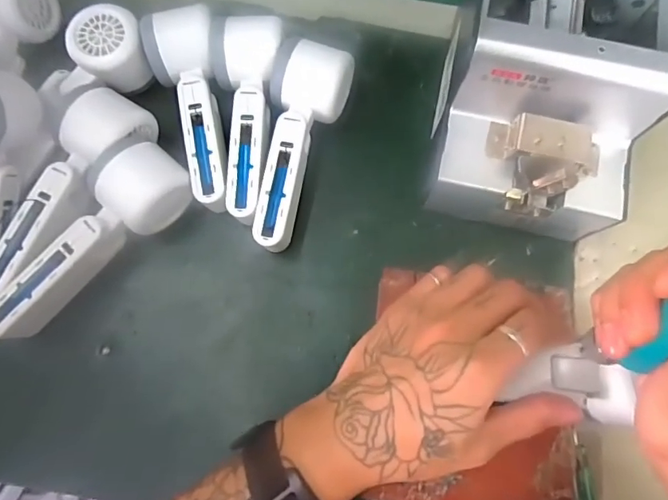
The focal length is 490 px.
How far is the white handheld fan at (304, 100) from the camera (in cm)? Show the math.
Endpoints: (321, 43), (266, 249)
Real size ≈ 16.4 cm
Size in the image = √((321 - 266)² + (249 - 43)²) = 213 px
Depth = focal length × real size / size in the image = 490 × 16.4 / 213 = 37.7 cm
